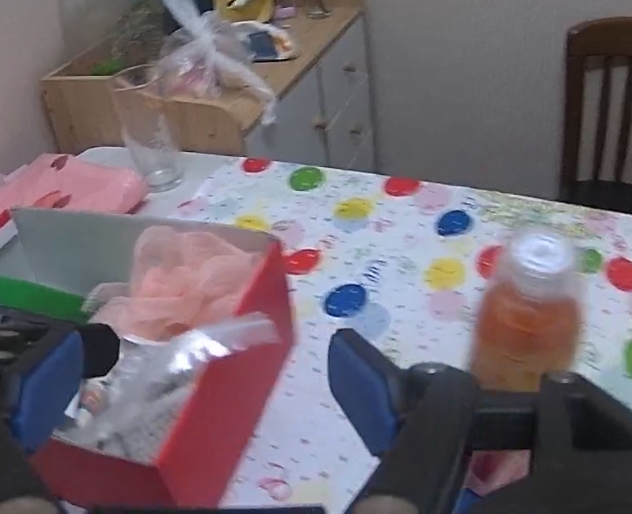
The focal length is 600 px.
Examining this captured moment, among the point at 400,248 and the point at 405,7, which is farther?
the point at 405,7

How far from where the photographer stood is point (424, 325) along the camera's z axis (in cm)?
52.2

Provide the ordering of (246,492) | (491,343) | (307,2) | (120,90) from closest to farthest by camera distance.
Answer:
(491,343)
(246,492)
(120,90)
(307,2)

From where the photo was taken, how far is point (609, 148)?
1.206 meters

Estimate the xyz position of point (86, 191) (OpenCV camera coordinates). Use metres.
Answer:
(-0.276, -0.077, 0.698)

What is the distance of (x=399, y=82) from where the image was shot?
4.328 feet

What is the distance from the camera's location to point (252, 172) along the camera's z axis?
2.471ft

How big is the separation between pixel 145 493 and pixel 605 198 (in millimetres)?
1154

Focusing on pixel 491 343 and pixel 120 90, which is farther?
pixel 120 90

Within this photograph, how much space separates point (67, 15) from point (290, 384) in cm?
63.5

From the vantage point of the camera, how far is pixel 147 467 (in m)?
0.306

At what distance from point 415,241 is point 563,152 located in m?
0.790

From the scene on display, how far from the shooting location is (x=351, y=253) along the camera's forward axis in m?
0.610

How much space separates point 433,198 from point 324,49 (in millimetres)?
482

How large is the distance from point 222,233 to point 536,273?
26.4 centimetres

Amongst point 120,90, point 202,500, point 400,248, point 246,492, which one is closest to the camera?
point 202,500

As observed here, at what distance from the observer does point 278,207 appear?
2.247 ft

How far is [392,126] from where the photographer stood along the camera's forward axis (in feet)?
4.567

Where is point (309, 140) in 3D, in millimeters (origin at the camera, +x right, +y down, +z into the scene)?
(-10, -194, 1015)

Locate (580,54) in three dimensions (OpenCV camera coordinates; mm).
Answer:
(542, -382, 1086)

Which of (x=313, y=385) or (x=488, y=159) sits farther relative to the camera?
(x=488, y=159)

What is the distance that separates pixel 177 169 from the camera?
744 mm

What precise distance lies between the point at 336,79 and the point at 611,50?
566 millimetres
